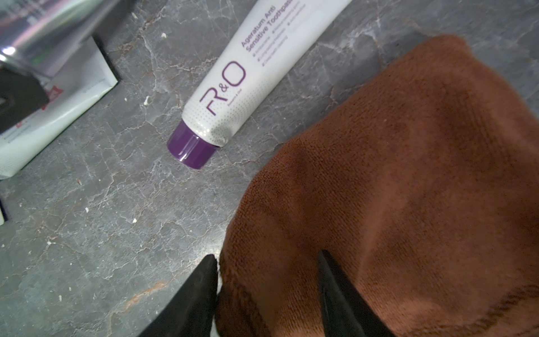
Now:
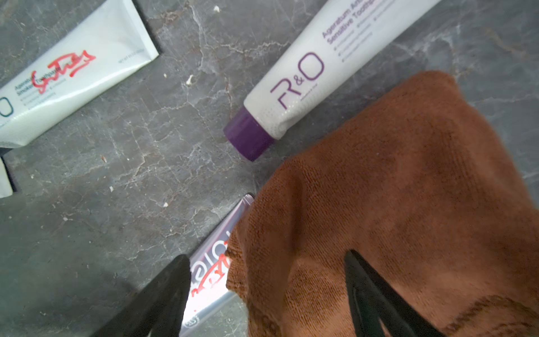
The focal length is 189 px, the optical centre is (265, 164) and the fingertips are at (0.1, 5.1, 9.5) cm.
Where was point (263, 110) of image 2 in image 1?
[195, 119]
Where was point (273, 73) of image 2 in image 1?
[203, 84]
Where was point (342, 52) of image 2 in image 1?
[261, 57]
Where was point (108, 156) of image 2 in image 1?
[82, 178]
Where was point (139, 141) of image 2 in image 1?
[108, 162]
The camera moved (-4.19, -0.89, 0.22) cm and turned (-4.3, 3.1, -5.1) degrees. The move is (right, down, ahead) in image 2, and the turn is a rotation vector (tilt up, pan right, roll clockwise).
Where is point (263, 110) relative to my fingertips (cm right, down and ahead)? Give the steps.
Match in image 1: (195, 119)
Lens distortion: small
Corrected for the turn = (195, 119) rotated by (4.3, -3.1, 5.1) degrees = (187, 96)
Parallax in x = 187 - 263 = -76 px
Pixels from centre = 187 - 265 = -78 px
Depth = (focal length * move right - pixels from centre * move ahead) / parallax = (189 * (-4.19) - (-78) * 0.22) / (-76) = (-791.91 - (-17.16)) / (-76) = -774.75 / (-76) = 10.2 cm
Right of the camera: about -0.1 cm
Down from the camera: about -2.7 cm
Offset = (right, down, depth) - fingertips = (-0.1, -2.7, 10.2) - (0.1, 5.1, 9.5) = (-0.2, -7.8, 0.7) cm
Between the fingers? no
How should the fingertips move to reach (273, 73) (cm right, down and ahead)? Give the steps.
Match in image 1: (203, 84)
Lens distortion: small
Corrected for the turn = (203, 84) rotated by (4.3, -3.1, 5.1) degrees = (197, 59)
Parallax in x = 197 - 273 = -76 px
Pixels from centre = 197 - 265 = -68 px
Depth = (focal length * move right - pixels from centre * move ahead) / parallax = (189 * (-4.19) - (-68) * 0.22) / (-76) = (-791.91 - (-14.96)) / (-76) = -776.95 / (-76) = 10.2 cm
Right of the camera: about 0.4 cm
Down from the camera: about -4.6 cm
Offset = (right, down, depth) - fingertips = (0.4, -4.6, 10.2) - (0.1, 5.1, 9.5) = (0.3, -9.7, 0.7) cm
Between the fingers? no
